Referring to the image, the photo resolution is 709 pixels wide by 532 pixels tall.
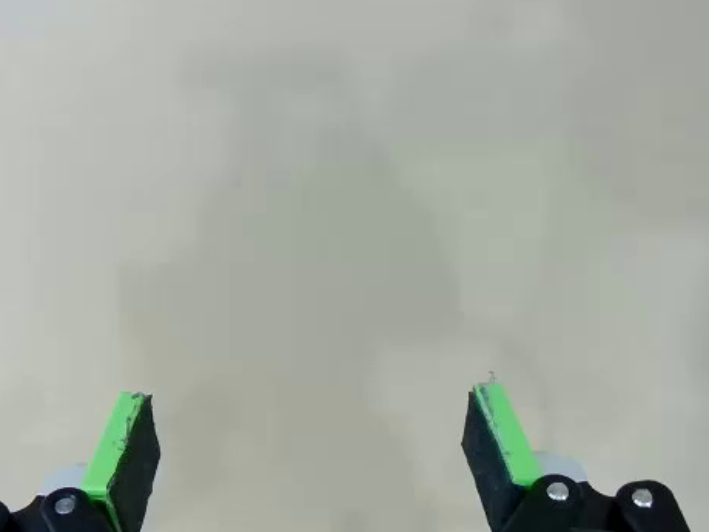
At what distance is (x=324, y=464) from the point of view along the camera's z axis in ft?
0.81

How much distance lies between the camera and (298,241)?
25.8 cm

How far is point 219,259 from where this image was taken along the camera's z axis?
0.26 m

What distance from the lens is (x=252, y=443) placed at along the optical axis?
0.819ft

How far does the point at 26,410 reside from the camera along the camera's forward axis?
253 mm

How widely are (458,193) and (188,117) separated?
137mm

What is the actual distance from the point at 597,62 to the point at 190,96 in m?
0.21

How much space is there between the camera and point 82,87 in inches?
10.56

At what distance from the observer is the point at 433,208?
0.26 meters

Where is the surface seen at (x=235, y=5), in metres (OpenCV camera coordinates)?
(-0.062, -0.138, 0.270)

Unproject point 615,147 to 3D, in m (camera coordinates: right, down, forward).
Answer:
(0.132, -0.058, 0.257)

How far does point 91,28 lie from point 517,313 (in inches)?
10.72

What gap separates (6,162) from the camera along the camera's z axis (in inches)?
10.47

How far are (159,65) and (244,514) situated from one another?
231 millimetres

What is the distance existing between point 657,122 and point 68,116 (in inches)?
12.34

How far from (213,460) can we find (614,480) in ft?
0.64

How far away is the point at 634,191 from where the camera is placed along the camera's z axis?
10.04 inches

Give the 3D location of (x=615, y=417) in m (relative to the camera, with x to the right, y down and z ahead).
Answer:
(0.127, 0.074, 0.246)
